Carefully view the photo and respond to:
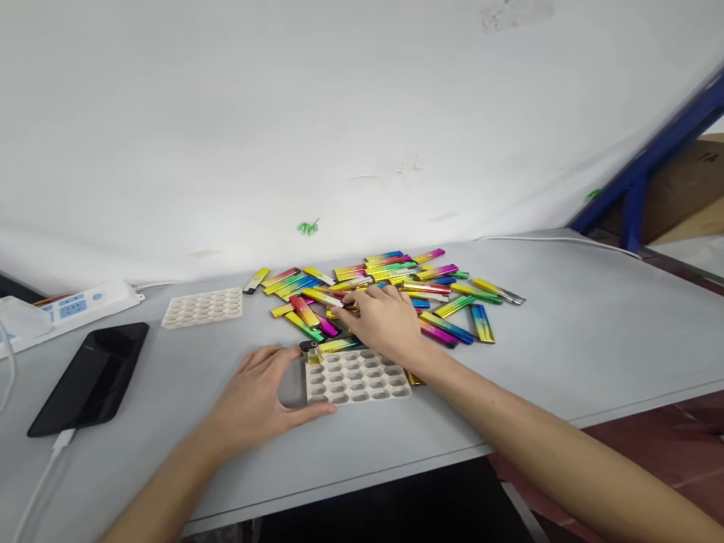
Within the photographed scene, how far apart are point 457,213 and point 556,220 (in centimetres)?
27.6

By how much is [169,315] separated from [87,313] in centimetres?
12.7

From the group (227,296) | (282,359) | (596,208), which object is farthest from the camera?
(596,208)

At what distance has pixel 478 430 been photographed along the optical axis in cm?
23.9

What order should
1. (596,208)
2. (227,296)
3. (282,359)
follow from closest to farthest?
1. (282,359)
2. (227,296)
3. (596,208)

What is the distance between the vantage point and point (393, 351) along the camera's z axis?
0.271 meters

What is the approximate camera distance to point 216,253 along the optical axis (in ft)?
1.358

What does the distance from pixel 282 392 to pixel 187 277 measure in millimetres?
327

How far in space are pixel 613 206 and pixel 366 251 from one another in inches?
22.06

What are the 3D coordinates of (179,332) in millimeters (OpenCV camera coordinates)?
(-277, 122, 332)

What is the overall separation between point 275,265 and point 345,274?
0.148 metres

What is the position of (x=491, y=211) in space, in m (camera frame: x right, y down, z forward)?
(0.249, -0.155, 0.509)

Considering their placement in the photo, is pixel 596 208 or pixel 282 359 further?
pixel 596 208

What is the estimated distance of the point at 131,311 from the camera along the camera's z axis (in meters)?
0.359

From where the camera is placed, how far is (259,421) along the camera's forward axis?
0.707 feet

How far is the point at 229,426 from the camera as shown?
0.208 m

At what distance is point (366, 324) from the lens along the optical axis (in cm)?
29.4

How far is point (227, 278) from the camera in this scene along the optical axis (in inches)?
17.43

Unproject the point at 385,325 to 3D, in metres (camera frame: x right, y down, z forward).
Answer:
(0.026, 0.083, 0.284)

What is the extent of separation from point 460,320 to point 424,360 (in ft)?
0.497

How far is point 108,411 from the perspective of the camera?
0.242m
